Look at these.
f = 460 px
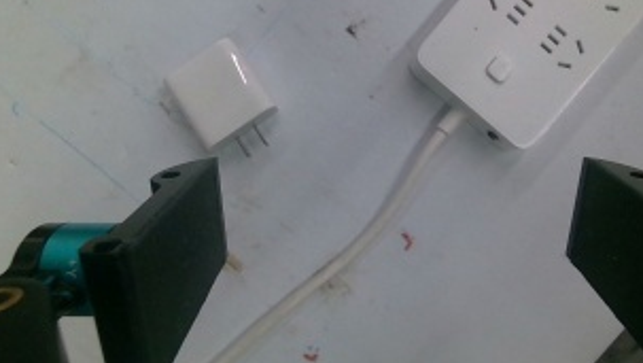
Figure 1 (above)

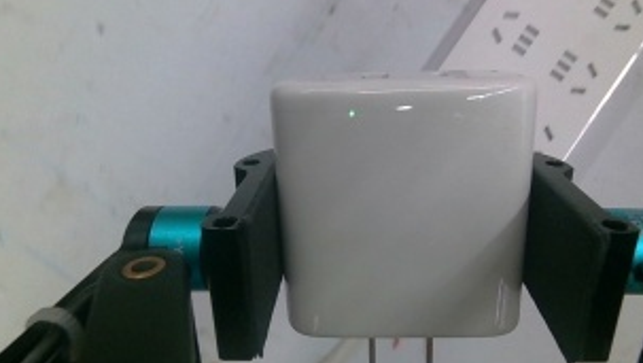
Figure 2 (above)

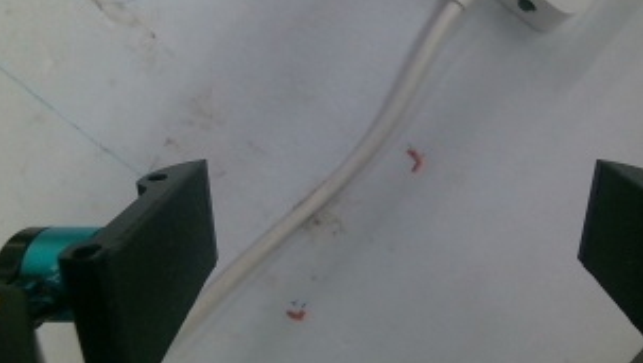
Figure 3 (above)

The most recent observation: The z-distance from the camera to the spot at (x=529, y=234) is 21.2 cm.
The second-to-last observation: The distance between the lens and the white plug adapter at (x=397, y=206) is 9.0 cm.
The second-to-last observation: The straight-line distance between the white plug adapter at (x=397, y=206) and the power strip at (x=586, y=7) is 22.1 cm.
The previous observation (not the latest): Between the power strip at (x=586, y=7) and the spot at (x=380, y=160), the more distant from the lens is the power strip at (x=586, y=7).
